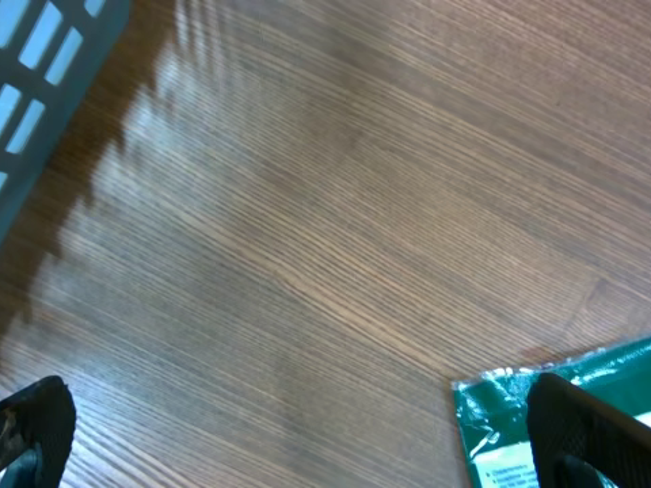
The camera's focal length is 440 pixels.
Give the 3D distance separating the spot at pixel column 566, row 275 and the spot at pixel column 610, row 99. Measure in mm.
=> 107 mm
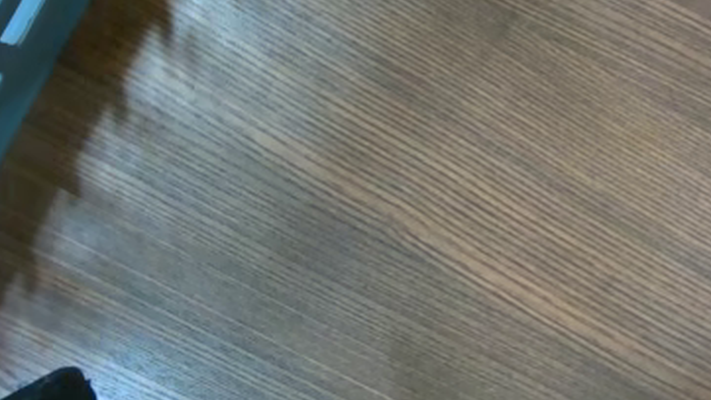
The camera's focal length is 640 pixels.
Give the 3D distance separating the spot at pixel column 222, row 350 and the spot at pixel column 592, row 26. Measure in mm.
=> 195 mm
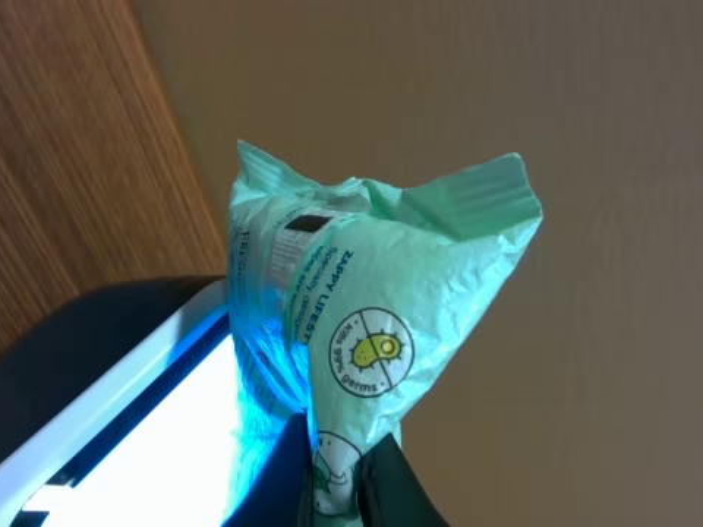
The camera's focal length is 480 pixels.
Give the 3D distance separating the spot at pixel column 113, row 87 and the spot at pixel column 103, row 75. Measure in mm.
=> 6 mm
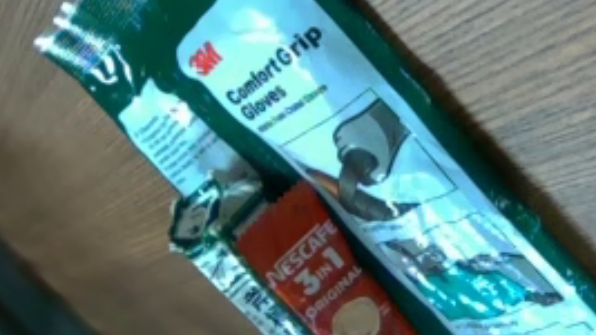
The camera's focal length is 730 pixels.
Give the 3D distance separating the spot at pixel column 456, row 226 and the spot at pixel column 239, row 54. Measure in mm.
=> 83 mm
